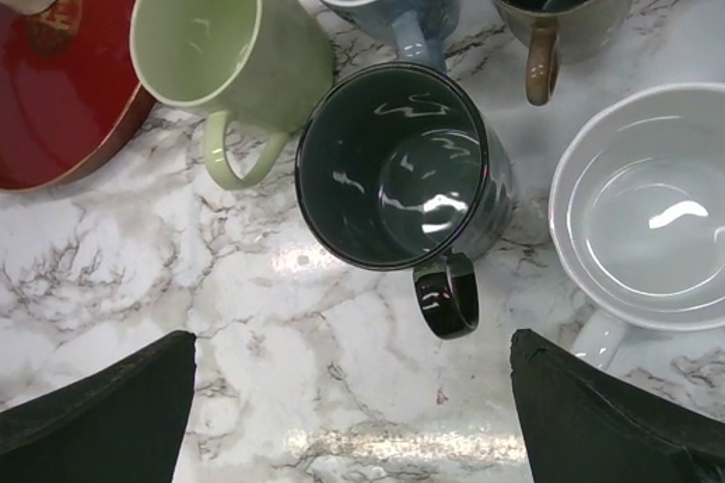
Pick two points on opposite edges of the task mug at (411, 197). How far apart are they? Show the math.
Physical span ≈ 8.2 cm
Endpoints: (358, 266), (478, 111)
Apparent span = √((478 - 358)² + (266 - 111)²) = 196 px
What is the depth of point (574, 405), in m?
0.102
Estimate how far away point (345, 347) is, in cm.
34.1
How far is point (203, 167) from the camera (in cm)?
38.8
